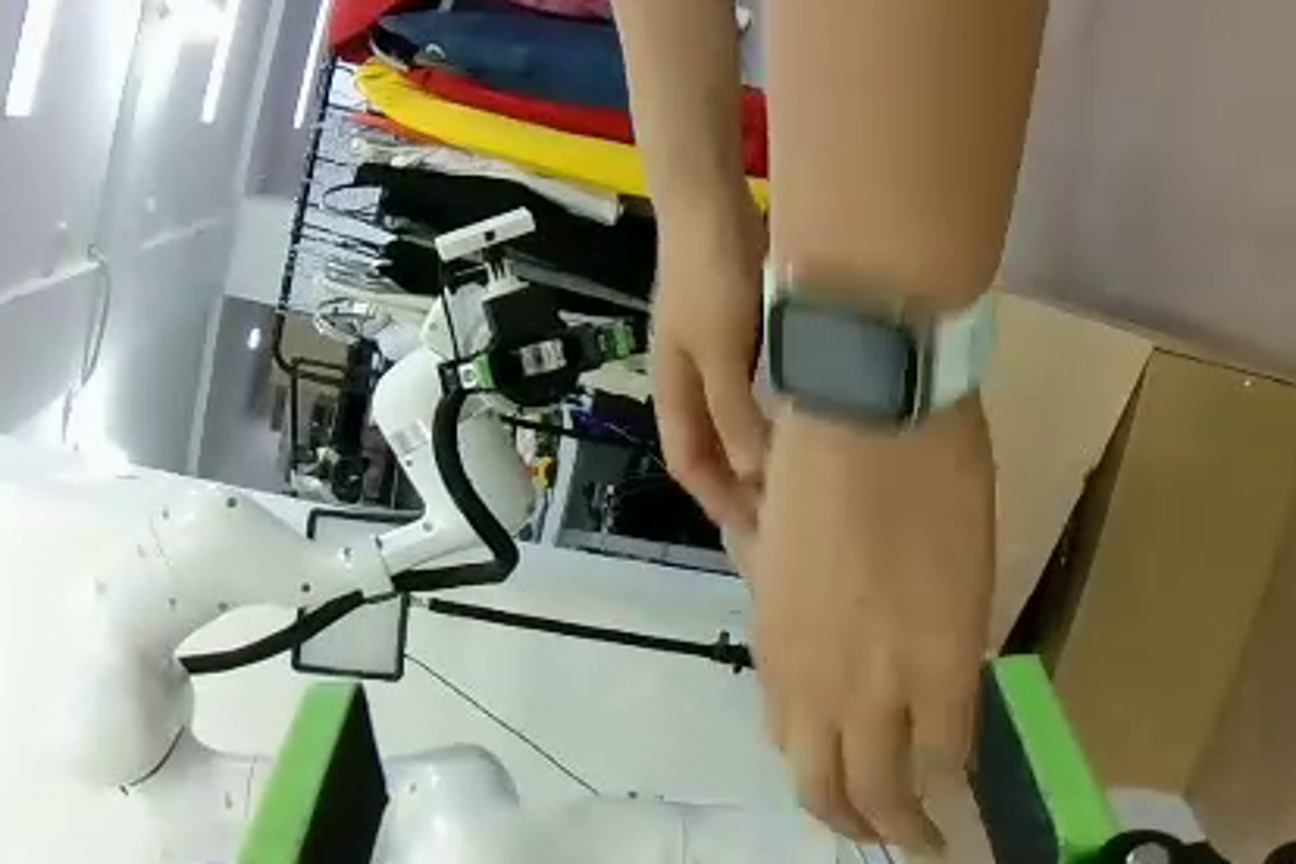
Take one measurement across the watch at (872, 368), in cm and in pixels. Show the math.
Real size ≈ 3.2 cm
Opposite edges: (866, 425), (879, 307)
Apparent size = sqrt((879 - 866)^2 + (425 - 307)^2) = 119 px
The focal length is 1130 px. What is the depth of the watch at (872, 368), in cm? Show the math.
Depth = focal length * real size / apparent size = 1130 * 3.2 / 119 = 30.4 cm
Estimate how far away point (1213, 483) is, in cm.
36.5
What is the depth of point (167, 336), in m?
5.213
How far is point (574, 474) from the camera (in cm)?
327.4
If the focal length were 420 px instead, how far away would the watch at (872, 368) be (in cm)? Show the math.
Depth = focal length * real size / apparent size = 420 * 3.2 / 119 = 11.3 cm
